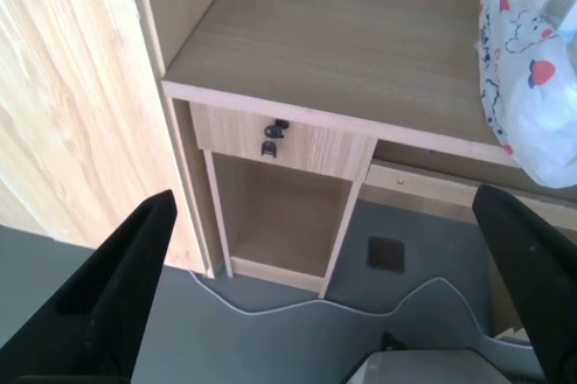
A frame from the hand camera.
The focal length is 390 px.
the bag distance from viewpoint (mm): 391
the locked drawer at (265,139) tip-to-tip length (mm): 274
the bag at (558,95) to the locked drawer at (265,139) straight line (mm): 365
